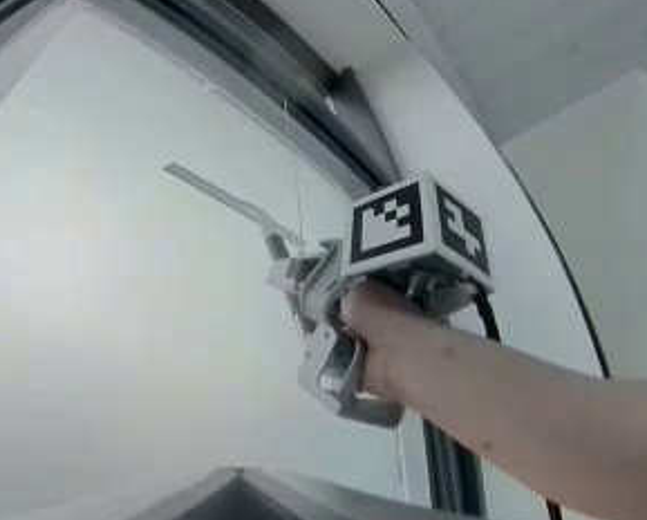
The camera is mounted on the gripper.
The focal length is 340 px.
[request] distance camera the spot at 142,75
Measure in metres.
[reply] 0.443 metres
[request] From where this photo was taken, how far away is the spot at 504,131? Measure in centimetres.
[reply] 197.8 centimetres
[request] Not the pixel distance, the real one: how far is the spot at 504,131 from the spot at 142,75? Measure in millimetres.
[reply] 2100 millimetres
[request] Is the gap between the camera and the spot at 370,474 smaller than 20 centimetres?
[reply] No
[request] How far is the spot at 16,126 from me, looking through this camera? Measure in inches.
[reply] 9.5 inches
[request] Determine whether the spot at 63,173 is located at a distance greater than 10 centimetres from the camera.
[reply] Yes
